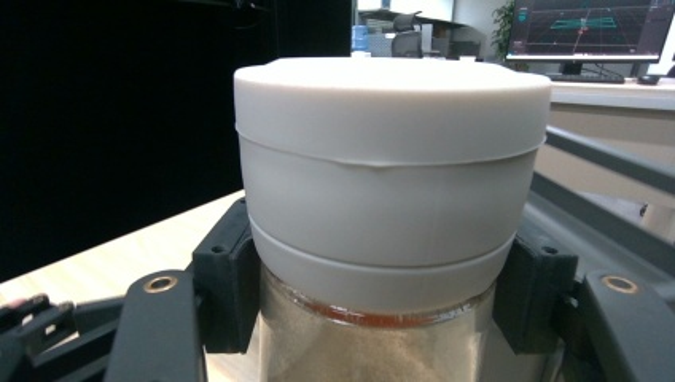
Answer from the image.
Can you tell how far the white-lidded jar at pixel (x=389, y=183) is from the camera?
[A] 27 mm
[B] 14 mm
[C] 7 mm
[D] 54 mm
D

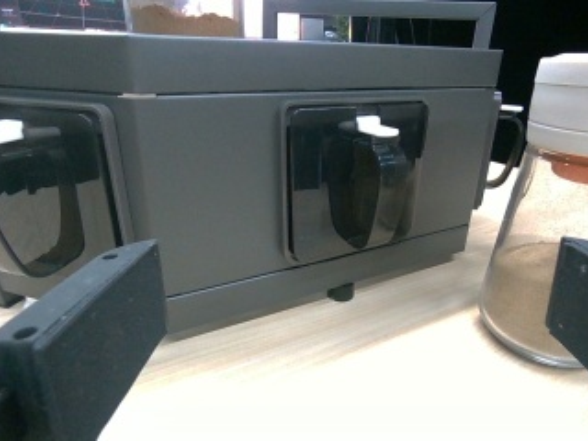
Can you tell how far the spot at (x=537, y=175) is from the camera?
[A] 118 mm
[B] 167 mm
B

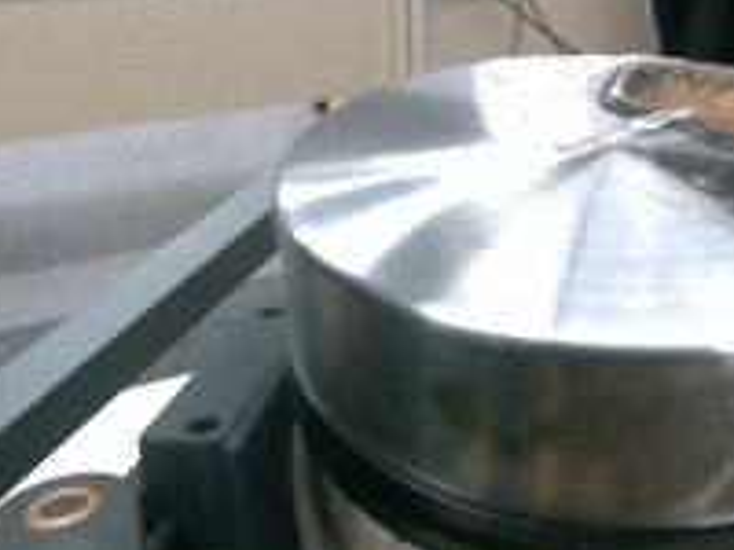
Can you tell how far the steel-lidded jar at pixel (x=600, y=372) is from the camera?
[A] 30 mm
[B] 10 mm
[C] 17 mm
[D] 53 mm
D

